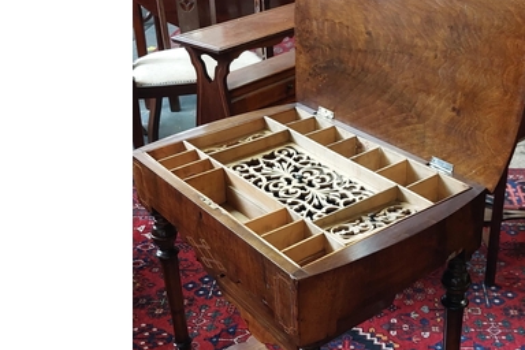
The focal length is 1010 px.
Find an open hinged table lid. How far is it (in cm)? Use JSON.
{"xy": [421, 36], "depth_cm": 173.8}
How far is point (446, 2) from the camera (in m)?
1.68
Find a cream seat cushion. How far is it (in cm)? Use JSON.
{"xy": [178, 67], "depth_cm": 303.1}
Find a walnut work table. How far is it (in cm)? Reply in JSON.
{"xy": [358, 174], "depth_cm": 177.0}
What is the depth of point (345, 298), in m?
1.53
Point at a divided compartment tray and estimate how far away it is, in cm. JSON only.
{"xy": [304, 181], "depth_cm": 177.5}
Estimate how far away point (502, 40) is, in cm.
161.9
